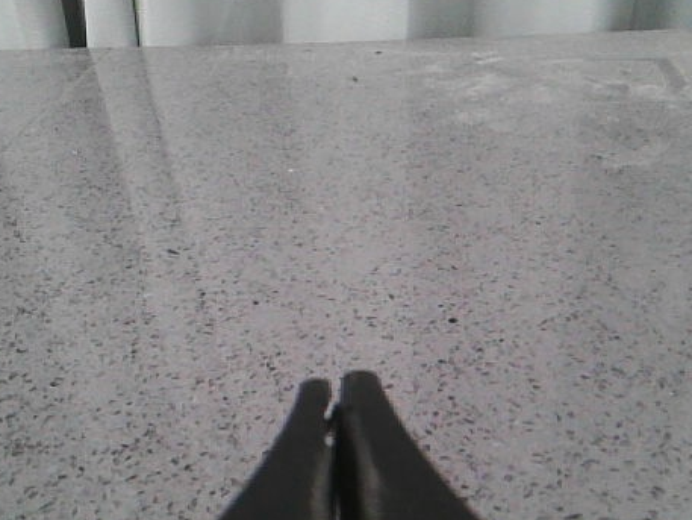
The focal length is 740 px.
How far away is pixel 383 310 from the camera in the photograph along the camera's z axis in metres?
0.28

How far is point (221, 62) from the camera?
0.58 m

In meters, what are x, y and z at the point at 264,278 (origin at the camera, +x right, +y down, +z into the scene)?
(-0.033, 0.007, 0.301)

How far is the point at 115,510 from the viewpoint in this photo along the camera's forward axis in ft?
0.66

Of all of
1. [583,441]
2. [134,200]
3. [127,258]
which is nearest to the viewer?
[583,441]

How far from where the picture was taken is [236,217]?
0.35 m

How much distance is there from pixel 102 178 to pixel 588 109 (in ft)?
0.96

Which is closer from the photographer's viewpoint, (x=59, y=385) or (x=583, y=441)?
(x=583, y=441)

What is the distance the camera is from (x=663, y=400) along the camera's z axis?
0.23 m

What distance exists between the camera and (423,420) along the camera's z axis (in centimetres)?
22.8

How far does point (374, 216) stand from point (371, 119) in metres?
0.13

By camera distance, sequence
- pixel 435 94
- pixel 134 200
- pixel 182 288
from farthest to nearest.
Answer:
pixel 435 94, pixel 134 200, pixel 182 288

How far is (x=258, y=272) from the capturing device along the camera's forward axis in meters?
0.31

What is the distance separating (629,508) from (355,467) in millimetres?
138

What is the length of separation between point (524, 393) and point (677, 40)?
1.558ft

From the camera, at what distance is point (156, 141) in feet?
1.43

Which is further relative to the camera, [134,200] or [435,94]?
[435,94]

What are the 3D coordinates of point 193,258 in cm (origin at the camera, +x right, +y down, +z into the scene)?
(-6.5, -0.1, 31.7)

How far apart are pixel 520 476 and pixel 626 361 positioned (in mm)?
66

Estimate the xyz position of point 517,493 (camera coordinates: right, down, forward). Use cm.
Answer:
(4.6, 6.2, 20.4)

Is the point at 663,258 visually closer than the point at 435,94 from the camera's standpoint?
Yes

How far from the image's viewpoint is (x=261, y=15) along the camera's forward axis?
63.1 centimetres

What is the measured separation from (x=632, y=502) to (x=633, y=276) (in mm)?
118
